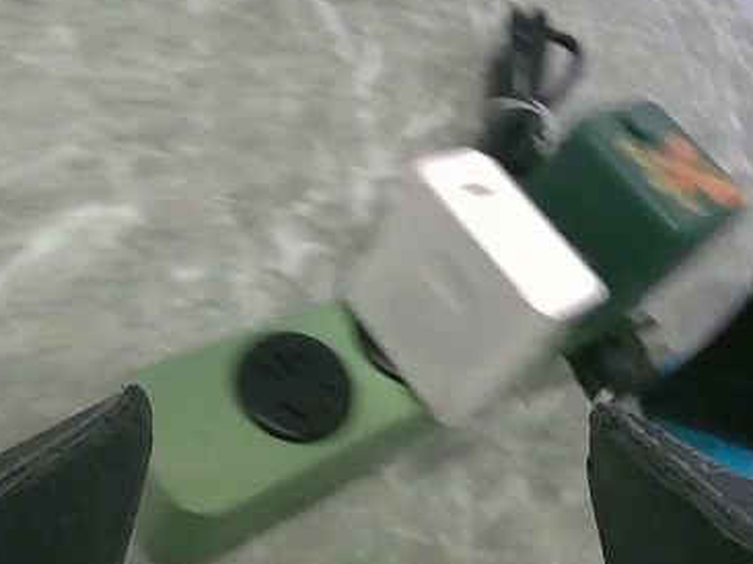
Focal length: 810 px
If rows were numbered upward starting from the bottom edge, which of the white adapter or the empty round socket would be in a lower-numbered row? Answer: The empty round socket
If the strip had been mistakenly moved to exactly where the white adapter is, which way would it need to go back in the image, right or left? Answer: Left
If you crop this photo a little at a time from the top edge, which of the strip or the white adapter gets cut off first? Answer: The white adapter
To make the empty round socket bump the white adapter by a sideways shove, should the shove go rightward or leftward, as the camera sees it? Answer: Rightward
